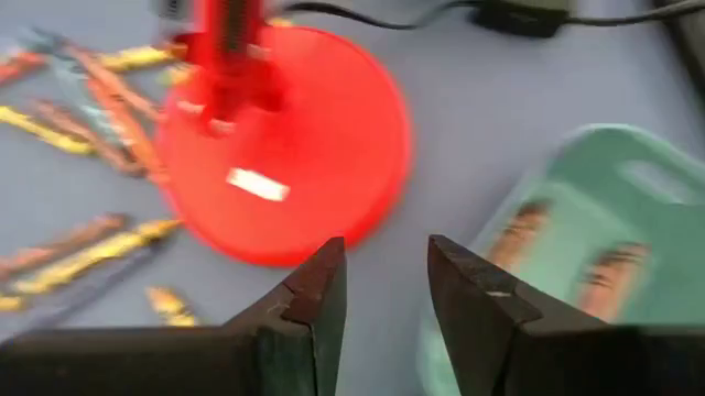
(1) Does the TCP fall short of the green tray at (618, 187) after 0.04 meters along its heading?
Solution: yes
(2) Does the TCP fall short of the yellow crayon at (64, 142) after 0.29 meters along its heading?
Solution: no
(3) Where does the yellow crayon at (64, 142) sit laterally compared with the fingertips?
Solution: left: 0.192 meters
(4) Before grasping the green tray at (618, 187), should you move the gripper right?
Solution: yes
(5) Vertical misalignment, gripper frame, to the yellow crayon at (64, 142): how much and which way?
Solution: up: 0.009 meters
